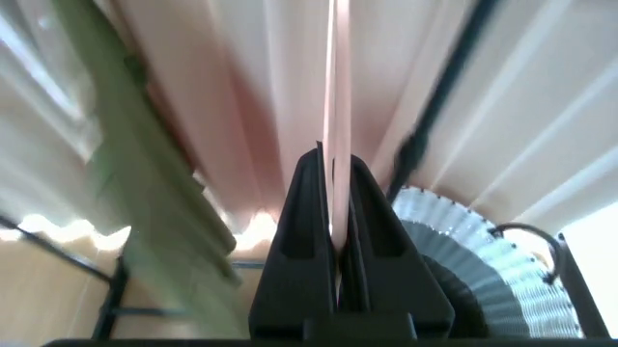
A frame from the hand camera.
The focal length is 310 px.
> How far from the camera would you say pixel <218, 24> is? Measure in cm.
47.0 cm
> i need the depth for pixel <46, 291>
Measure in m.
1.022 m
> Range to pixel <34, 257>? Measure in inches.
42.1 in
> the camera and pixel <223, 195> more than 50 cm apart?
Yes
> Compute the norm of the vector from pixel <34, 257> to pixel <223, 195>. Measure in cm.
74.5 cm
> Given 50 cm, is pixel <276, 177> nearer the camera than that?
No
